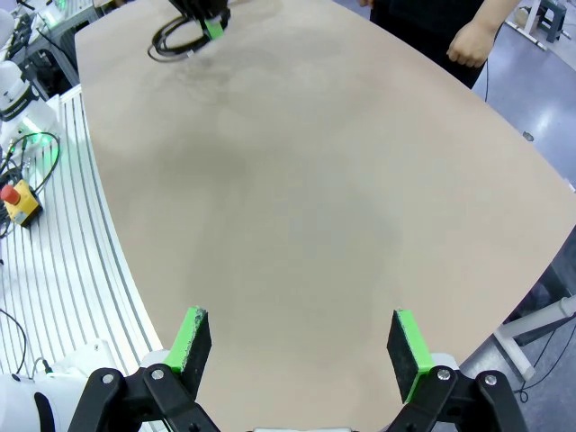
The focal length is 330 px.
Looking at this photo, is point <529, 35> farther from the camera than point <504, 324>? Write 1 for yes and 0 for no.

1

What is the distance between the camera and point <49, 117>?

28.5 inches

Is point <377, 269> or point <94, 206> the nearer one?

point <377, 269>

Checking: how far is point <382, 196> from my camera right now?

15.3 inches

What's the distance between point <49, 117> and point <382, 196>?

36.0 inches

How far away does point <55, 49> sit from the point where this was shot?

51.5 inches

